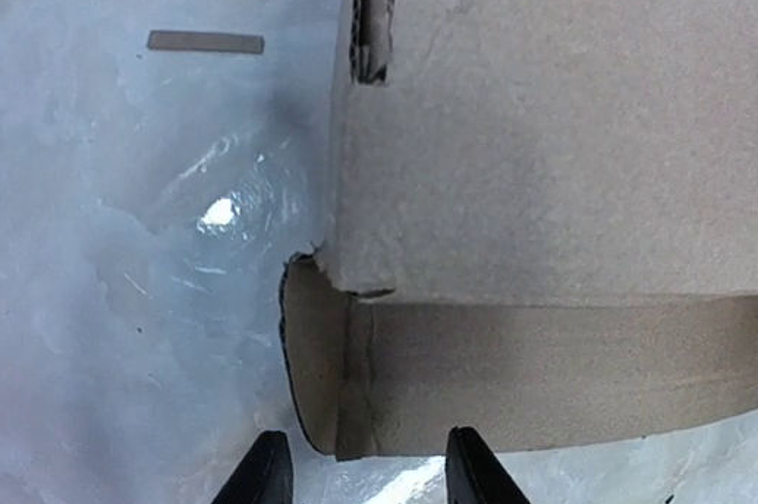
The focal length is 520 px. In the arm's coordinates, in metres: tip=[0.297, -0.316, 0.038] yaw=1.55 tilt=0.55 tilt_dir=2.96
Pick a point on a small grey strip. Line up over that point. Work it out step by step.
Small grey strip: at (172, 40)
Spot straight below the gripper: (355, 408)
Error right in the picture: about -0.045 m
Error up in the picture: about 0.093 m
Picture right, in the arm's axes = (cos(yaw), sin(yaw)) = (cos(1.55), sin(1.55)) = (0.021, 1.000)
Picture up, in the arm's axes = (-sin(yaw), cos(yaw)) = (-1.000, 0.021)
Move = error right * picture right + error up * picture up = -0.045 * (0.021, 1.000) + 0.093 * (-1.000, 0.021) = (-0.094, -0.043) m
Target = tip + move = (0.297, -0.316) + (-0.094, -0.043) = (0.203, -0.359) m
Distance to move = sqrt((-0.094)^2 + (-0.043)^2) = 0.103 m
Lined up already (within 0.02 m)? 0.103 >= 0.02, so no
